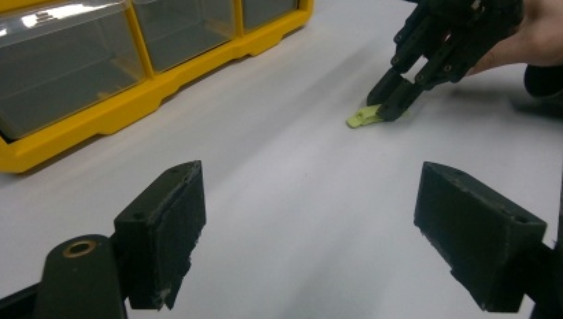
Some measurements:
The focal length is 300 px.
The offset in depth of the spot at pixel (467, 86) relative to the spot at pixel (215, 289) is 16.1 cm.
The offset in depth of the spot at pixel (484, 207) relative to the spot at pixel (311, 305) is -10.2 cm.
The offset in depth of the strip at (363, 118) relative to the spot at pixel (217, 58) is -4.8 cm.
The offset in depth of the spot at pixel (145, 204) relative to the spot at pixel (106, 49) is -17.0 cm.
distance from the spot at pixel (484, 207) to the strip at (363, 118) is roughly 21.5 cm
